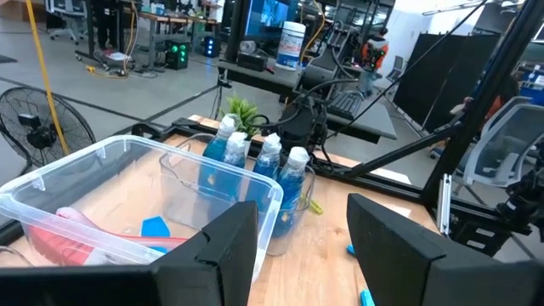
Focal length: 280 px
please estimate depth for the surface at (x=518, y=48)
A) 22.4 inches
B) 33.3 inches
A) 22.4 inches
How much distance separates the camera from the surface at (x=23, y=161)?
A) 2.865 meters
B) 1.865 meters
B) 1.865 meters
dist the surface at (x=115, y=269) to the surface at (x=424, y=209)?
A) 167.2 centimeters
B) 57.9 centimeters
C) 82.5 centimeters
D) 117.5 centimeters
C) 82.5 centimeters
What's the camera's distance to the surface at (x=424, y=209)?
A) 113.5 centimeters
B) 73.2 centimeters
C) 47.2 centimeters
B) 73.2 centimeters
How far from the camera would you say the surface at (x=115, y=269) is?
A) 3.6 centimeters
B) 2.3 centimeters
A) 3.6 centimeters
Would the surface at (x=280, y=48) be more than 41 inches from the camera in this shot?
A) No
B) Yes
B) Yes
